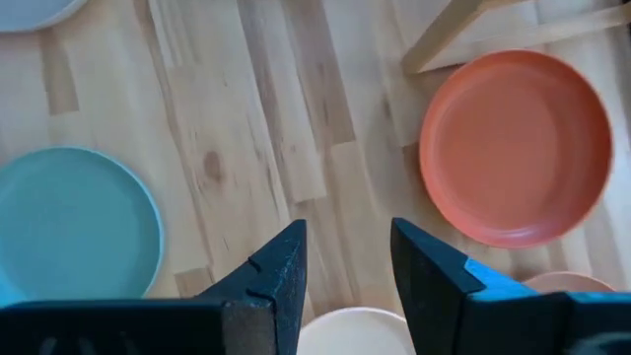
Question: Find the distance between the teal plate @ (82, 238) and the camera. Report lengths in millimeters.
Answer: 328 millimeters

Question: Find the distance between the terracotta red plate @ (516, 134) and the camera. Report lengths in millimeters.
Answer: 342 millimeters

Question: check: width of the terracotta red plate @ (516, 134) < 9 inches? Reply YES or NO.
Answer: YES

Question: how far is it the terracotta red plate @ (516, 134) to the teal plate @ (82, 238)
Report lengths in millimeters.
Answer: 471 millimeters

